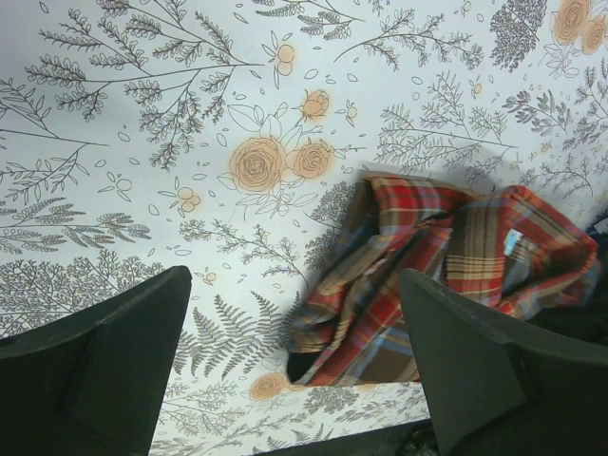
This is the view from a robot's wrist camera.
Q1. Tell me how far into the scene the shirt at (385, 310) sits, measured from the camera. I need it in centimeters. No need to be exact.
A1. Approximately 31 centimeters

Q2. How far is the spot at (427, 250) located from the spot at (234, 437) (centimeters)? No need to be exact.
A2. Approximately 29 centimeters

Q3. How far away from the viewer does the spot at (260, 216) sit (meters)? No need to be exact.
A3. Approximately 0.27 meters

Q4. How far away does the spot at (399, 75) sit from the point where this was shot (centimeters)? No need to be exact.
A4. Approximately 26 centimeters

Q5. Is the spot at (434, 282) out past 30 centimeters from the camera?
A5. No

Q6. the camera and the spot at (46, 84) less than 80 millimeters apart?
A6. No

